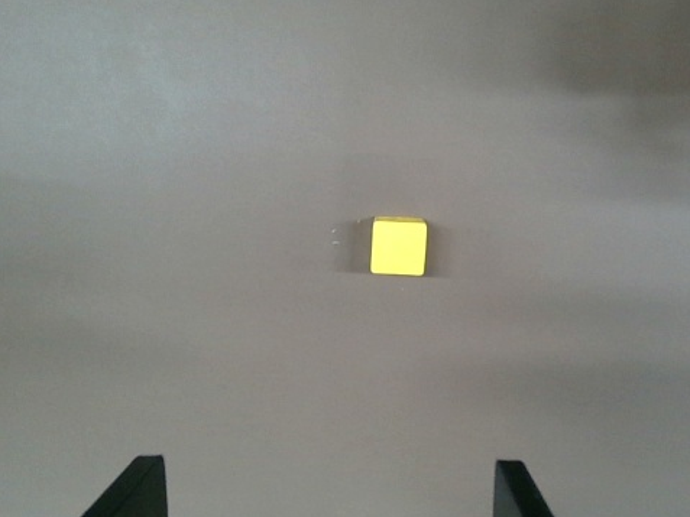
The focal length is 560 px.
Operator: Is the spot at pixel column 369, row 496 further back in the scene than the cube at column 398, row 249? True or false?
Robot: True
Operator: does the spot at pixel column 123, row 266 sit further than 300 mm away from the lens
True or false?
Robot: True
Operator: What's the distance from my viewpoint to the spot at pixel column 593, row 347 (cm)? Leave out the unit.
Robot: 57.3
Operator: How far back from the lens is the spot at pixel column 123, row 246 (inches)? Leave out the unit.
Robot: 23.4
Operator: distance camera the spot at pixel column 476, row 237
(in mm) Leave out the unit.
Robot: 563
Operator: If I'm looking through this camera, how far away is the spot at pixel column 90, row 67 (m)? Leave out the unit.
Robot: 0.564
